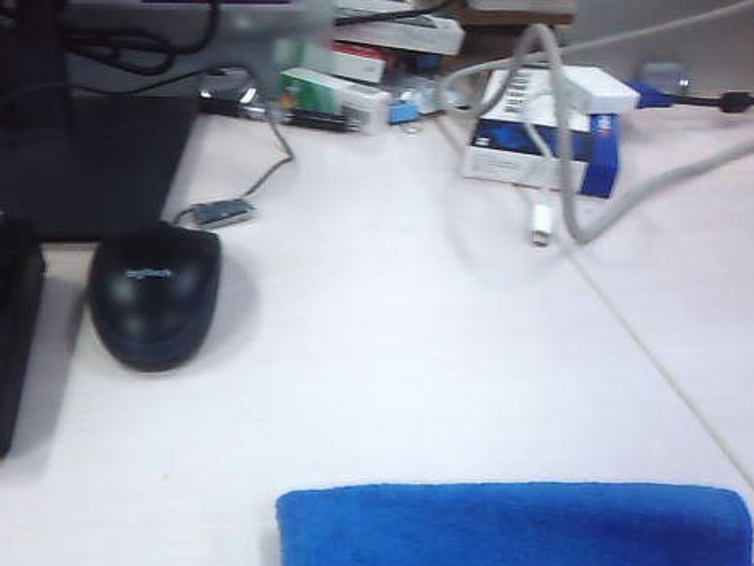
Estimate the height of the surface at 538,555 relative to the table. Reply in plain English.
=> It's 20 millimeters up.
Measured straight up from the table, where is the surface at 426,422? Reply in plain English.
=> Its height is 0 millimeters.
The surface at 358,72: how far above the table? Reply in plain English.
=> It's 22 millimeters up.
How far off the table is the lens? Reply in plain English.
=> The camera is at 210 millimeters.
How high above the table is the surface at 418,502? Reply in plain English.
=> It's 21 millimeters up.
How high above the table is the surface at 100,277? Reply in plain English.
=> Its height is 30 millimeters.
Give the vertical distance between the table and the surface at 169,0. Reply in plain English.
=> Its height is 81 millimeters.
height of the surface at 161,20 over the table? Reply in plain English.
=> Its height is 67 millimeters.
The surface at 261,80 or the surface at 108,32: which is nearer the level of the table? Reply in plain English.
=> The surface at 261,80 is lower.
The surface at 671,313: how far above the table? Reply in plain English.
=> Its height is 0 millimeters.
